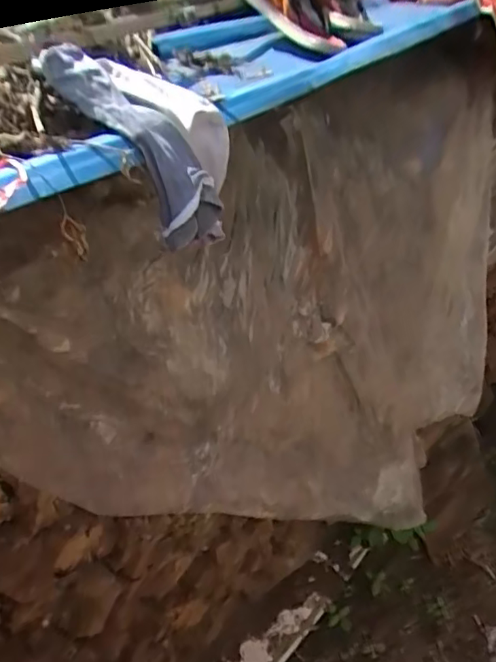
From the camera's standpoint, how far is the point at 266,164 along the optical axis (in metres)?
0.717

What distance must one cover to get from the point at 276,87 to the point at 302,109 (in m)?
0.203

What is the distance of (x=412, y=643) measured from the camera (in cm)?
123.9

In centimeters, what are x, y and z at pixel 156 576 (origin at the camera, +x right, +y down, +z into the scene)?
(-15.7, 42.2, 89.3)

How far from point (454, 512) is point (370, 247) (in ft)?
3.060

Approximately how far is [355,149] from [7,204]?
62.2 cm

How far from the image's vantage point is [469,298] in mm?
1120

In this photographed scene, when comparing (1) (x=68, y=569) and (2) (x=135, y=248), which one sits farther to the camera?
(1) (x=68, y=569)

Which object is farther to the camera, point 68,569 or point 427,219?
point 427,219

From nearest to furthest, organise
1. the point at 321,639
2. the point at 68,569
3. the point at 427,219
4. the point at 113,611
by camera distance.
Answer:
the point at 68,569 → the point at 113,611 → the point at 427,219 → the point at 321,639

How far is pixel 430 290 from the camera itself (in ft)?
3.479

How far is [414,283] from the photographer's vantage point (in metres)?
1.034

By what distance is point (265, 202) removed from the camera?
74.6cm

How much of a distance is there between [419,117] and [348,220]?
291 mm

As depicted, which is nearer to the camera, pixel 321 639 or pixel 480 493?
pixel 321 639

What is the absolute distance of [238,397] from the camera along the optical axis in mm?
735

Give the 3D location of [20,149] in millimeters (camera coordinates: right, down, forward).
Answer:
(-175, -139, 398)

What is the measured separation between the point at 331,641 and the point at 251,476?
2.233ft

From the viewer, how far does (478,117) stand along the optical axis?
3.564 ft

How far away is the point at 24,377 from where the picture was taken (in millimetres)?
537

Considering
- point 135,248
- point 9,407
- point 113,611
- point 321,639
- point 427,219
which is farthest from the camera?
point 321,639

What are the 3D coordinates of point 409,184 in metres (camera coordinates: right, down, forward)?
(0.293, -0.266, 0.941)

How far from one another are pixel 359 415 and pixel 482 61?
0.719 meters
